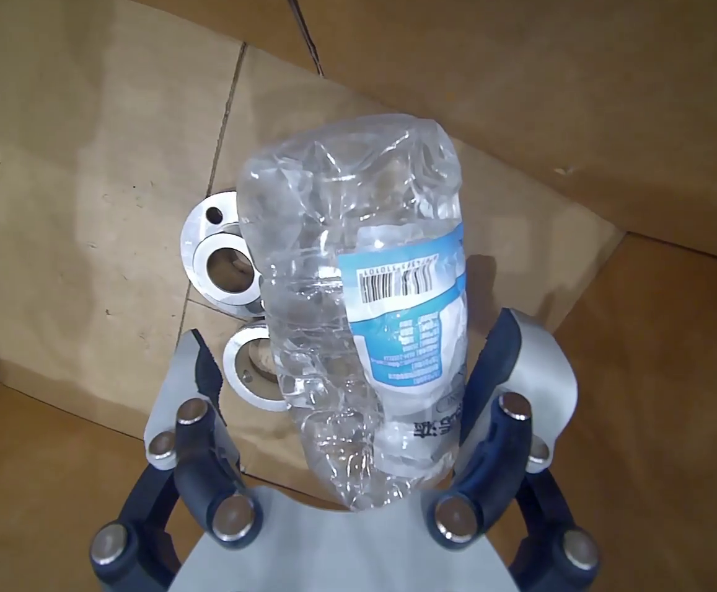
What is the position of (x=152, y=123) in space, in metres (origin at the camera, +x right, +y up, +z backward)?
(-0.086, 0.071, -0.122)

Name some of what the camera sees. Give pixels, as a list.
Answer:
- crushed clear water bottle [354, 265]

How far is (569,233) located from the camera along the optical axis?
0.132 metres

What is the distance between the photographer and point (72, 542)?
0.126m

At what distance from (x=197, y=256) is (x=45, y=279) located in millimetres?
93

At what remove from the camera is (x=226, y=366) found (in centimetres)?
15.0

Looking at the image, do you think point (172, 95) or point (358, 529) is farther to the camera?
point (172, 95)

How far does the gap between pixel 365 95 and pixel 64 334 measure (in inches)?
7.70

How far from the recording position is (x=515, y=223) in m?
0.132

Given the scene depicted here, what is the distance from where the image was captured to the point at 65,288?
0.149 meters

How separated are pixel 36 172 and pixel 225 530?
17.3cm

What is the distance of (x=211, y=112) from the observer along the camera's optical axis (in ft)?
0.398

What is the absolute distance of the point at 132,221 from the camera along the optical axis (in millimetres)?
137

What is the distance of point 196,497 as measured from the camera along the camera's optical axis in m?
0.064

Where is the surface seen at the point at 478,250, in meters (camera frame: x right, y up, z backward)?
(0.053, 0.018, -0.137)

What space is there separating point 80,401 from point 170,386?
14.0 centimetres

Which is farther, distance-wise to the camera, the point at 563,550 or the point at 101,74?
the point at 101,74
